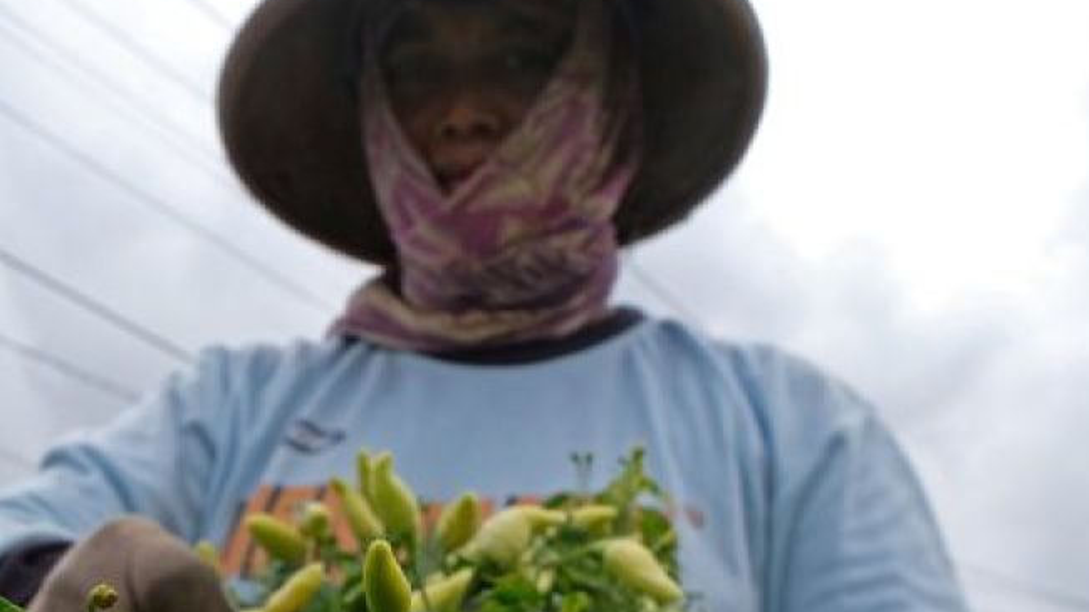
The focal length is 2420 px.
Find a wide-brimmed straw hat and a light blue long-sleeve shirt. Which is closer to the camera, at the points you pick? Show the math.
Wide-brimmed straw hat: pixel (323, 52), depth: about 186.1 cm
Light blue long-sleeve shirt: pixel (700, 425), depth: about 166.4 cm
Comparison: 166.4 < 186.1
Closer: light blue long-sleeve shirt
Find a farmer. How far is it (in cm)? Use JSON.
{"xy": [510, 339], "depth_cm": 175.1}
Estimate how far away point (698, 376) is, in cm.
171.7
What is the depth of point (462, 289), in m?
1.733
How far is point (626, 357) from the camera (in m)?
1.734
